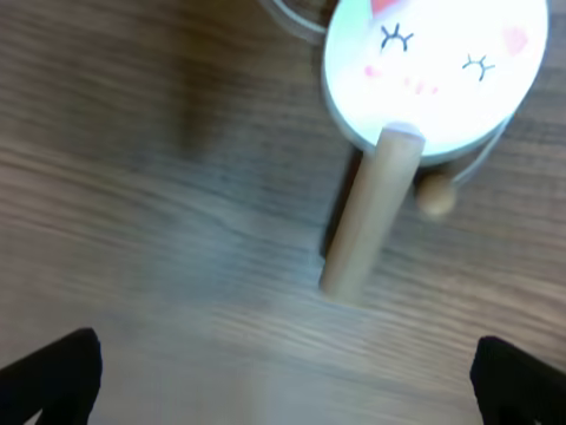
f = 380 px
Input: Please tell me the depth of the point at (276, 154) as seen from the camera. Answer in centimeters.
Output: Approximately 12.1 cm.
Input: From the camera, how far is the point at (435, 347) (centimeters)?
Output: The camera is 16.1 cm from the point at (435, 347).
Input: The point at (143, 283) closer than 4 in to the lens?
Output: No.
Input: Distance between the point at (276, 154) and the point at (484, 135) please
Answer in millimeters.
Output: It's about 60 mm.
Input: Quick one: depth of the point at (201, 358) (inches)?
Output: 7.0 in.
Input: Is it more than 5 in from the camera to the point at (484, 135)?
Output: No.
